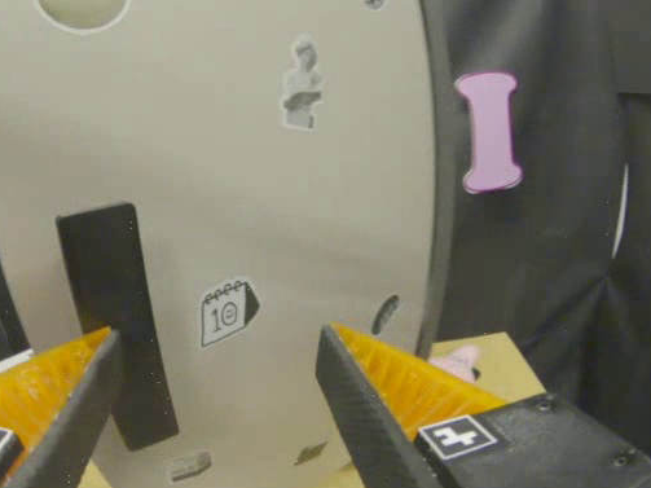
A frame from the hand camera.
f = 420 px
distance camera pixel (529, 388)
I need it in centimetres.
71.4 centimetres.
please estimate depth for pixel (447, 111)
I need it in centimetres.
36.9 centimetres.
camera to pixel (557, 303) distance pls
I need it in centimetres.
110.8 centimetres.
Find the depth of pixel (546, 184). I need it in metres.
0.975 metres.
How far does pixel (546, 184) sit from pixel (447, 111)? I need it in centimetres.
76.0 centimetres.
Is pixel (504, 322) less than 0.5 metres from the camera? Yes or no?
No.
